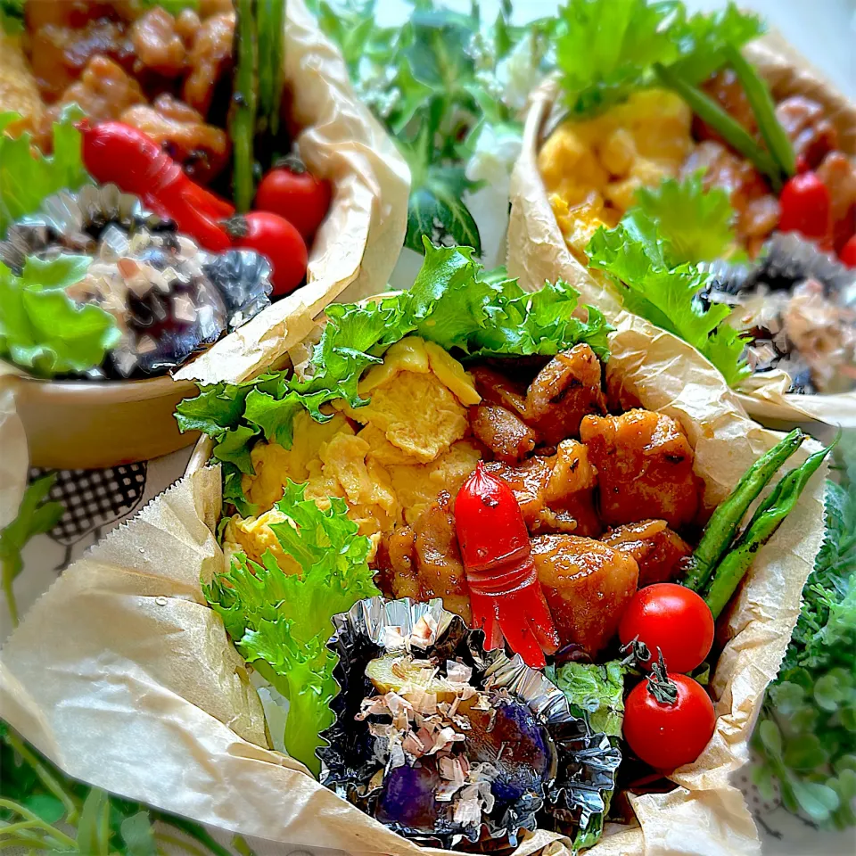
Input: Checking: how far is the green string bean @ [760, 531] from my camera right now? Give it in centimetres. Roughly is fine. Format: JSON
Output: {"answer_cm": 35}
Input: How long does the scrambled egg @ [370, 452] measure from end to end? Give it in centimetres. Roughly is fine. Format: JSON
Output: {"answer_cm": 8}
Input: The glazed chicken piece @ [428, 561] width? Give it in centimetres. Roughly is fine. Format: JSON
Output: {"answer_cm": 3}
